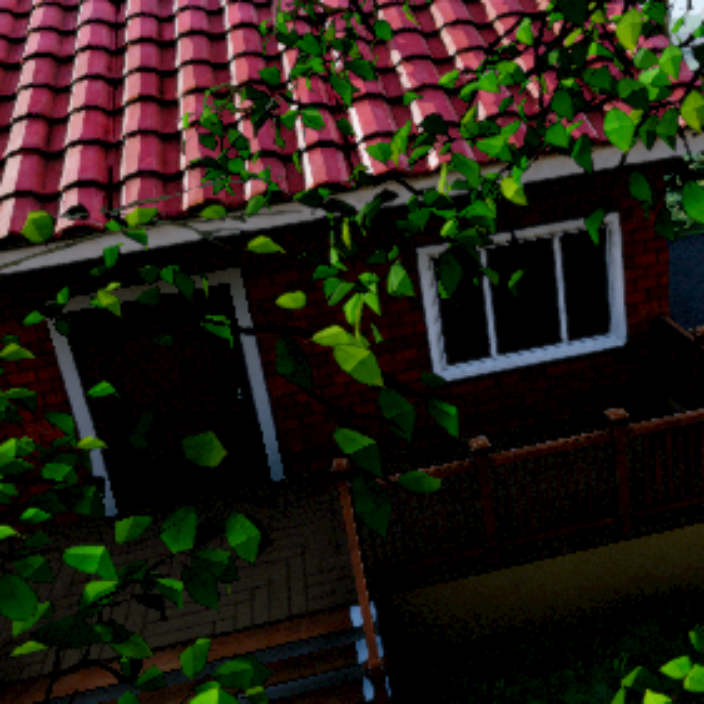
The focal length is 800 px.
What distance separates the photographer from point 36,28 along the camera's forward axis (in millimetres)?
8110

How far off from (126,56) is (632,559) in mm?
6554

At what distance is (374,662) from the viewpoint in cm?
530

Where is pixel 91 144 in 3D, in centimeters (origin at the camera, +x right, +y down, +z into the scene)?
(-225, -183, 698)

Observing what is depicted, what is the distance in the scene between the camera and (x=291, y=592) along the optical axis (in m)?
6.67

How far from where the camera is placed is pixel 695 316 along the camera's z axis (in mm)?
11729

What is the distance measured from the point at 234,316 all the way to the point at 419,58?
3.00 meters

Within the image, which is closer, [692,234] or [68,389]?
[68,389]

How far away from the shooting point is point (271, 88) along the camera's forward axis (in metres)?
7.39

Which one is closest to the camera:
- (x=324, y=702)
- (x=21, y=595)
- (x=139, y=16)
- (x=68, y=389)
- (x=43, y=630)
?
(x=43, y=630)

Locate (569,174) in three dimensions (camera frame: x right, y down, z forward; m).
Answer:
(2.07, -1.69, 7.33)

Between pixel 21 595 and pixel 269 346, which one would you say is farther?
pixel 269 346

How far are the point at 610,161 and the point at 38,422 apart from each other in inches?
225

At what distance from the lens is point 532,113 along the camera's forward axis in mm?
6847

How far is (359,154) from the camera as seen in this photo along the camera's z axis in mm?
6734

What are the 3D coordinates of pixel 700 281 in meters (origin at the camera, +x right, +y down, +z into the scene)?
(5.80, -1.18, 12.92)

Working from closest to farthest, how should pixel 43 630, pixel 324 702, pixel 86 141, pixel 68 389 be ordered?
pixel 43 630 < pixel 324 702 < pixel 86 141 < pixel 68 389

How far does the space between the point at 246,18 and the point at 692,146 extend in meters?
4.53

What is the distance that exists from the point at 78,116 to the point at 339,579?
15.2 feet

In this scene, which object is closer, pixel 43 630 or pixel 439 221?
pixel 43 630

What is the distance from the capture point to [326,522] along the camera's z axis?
24.4ft

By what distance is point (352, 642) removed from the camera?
6.32 m

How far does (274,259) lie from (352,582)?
2.87 metres
